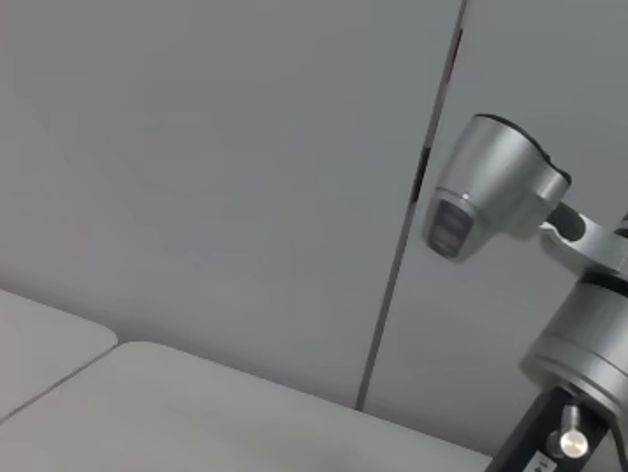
The depth of the grey wall panels near x=134, y=41 is 32.2 in.
The camera depth at point x=197, y=162 is 32.5 in.
From where the picture was taken, point x=500, y=405 is about 31.9 in away.
